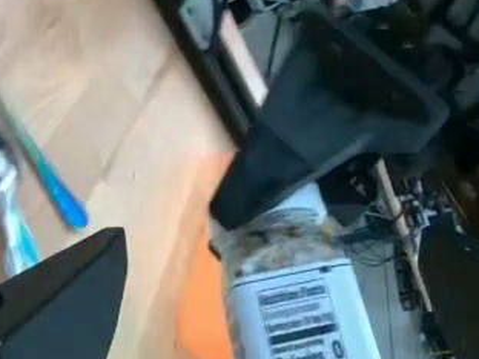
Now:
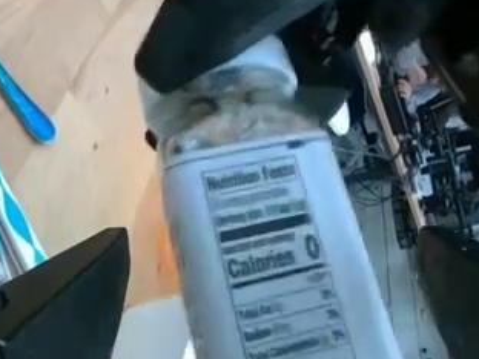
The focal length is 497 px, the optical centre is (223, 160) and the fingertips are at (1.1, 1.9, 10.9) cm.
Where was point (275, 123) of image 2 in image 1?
[311, 253]
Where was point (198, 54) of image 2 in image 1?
[255, 202]
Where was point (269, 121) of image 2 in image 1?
[306, 252]
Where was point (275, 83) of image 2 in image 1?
[310, 219]
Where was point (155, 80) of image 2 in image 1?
[223, 221]
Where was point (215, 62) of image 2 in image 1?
[267, 207]
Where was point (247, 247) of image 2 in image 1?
[290, 349]
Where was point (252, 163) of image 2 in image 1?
[294, 284]
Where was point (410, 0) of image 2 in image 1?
[415, 154]
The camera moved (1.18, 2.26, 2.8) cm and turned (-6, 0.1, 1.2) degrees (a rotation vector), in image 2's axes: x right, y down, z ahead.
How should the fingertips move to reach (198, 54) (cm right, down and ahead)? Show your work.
In image 1: (255, 202)
Lens distortion: small
Without the rotation = (255, 202) rotated by (6, -0.1, -1.2) degrees = (254, 149)
Disparity in y = 149 - 54 = 95 px
Pixels from centre = 149 - 160 = -11 px
Depth = (focal length * move down - pixels from centre * move ahead) / disparity = (497 * 2.26 - (-11) * 2.8) / 95 = (1123.22 - (-30.8)) / 95 = 1154.02 / 95 = 12.1 cm
Right of the camera = (x - centre x) * depth / focal length = (198 - 223) * 12.1 / 497 = -0.6 cm
Down from the camera = (y - centre y) * depth / focal length = (54 - 160) * 12.1 / 497 = -2.6 cm
From the fingertips = (right, down, depth) - fingertips = (-0.6, -2.6, 12.1) - (1.1, 1.9, 10.9) = (-1.7, -4.5, 1.2) cm
Between the fingers? no
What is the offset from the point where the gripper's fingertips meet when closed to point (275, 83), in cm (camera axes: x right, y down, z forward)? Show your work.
In image 1: (310, 219)
Lens distortion: small
Without the rotation = (310, 219) rotated by (6, -0.1, -1.2) degrees = (309, 165)
Disparity in y = 165 - 83 = 82 px
Pixels from centre = 165 - 160 = 5 px
Depth = (focal length * move down - pixels from centre * move ahead) / disparity = (497 * 2.26 - 5 * 2.8) / 82 = (1123.22 - 14) / 82 = 1109.22 / 82 = 13.5 cm
Right of the camera = (x - centre x) * depth / focal length = (275 - 223) * 13.5 / 497 = 1.4 cm
Down from the camera = (y - centre y) * depth / focal length = (83 - 160) * 13.5 / 497 = -2.1 cm
From the fingertips = (right, down, depth) - fingertips = (1.4, -2.1, 13.5) - (1.1, 1.9, 10.9) = (0.3, -4.0, 2.6) cm
Between the fingers? no
